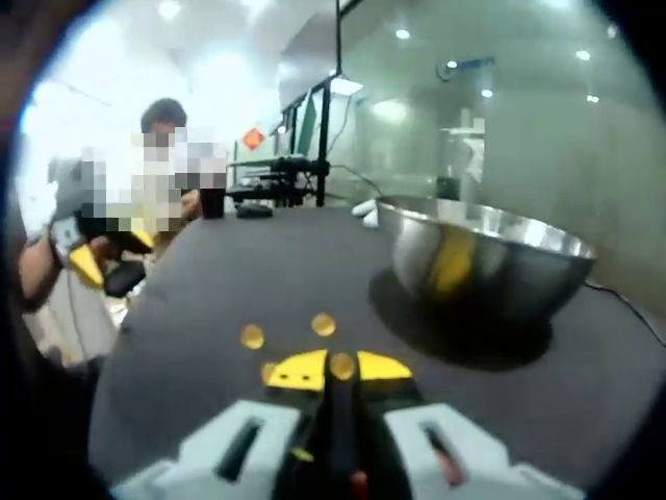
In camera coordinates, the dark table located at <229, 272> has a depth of 23 cm.
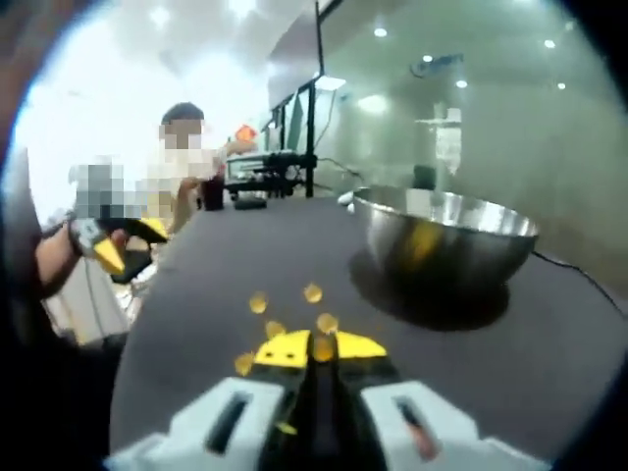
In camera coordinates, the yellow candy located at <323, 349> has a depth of 13 cm.
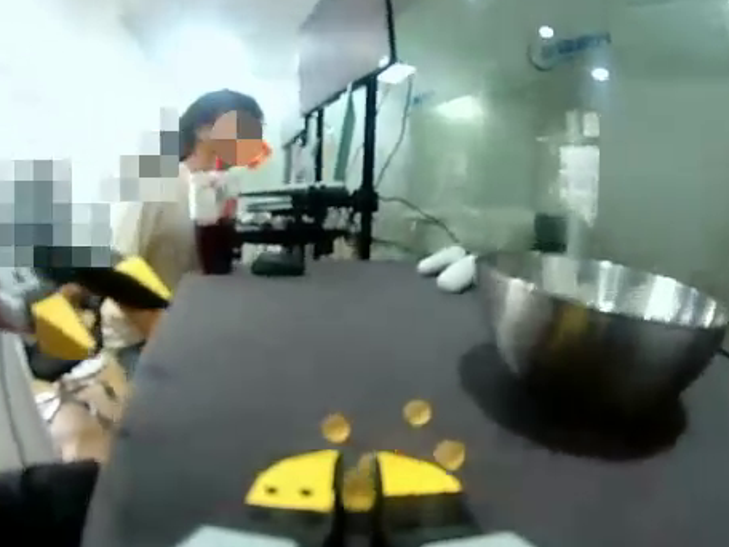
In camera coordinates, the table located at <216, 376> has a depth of 23 cm.
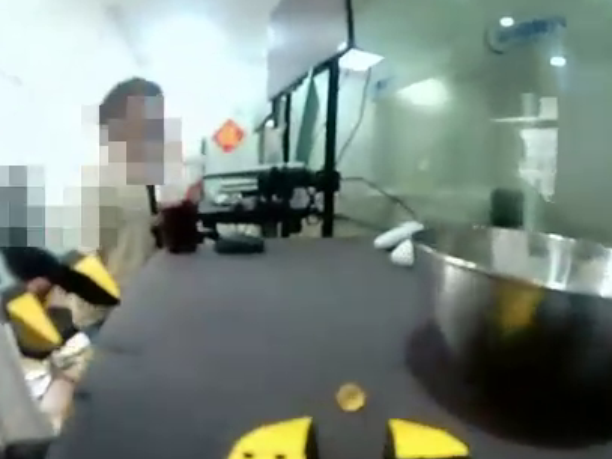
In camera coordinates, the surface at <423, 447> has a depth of 7 cm.
